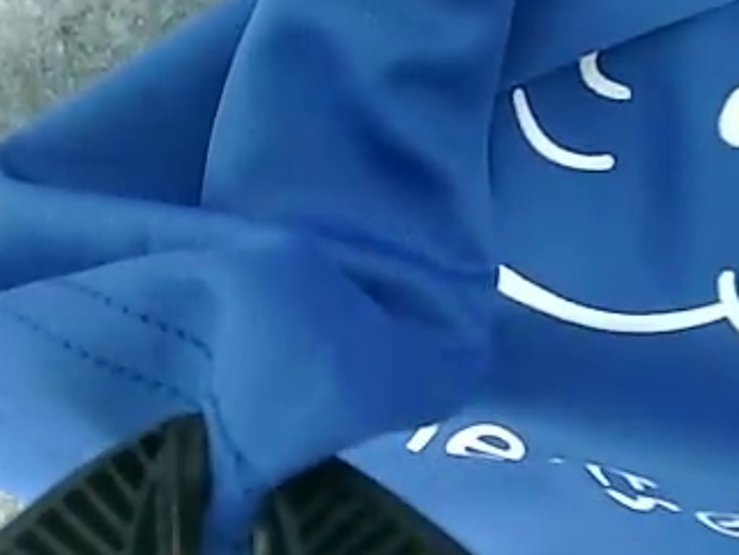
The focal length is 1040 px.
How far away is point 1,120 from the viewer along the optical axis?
192 mm

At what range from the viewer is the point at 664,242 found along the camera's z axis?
0.17m

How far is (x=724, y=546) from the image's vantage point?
17.3cm

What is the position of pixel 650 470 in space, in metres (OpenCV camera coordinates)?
(0.044, 0.031, 0.171)

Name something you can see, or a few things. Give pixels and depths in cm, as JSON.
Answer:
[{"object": "blue shirt", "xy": [627, 127], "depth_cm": 17.1}]

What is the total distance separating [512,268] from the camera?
0.567ft

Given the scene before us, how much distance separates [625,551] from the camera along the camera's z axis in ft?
0.57

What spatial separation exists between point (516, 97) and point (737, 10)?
35mm

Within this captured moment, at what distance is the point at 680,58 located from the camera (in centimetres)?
17.0

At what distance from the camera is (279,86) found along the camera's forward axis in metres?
0.14

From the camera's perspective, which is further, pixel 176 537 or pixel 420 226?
pixel 420 226

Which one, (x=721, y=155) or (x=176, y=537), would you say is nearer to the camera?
(x=176, y=537)

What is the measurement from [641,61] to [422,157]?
0.04m

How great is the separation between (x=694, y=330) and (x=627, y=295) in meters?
0.01

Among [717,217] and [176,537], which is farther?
[717,217]

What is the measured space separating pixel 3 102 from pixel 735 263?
13.2 centimetres

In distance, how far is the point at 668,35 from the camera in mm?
169

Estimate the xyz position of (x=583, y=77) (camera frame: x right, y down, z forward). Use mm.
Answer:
(34, -32, 171)
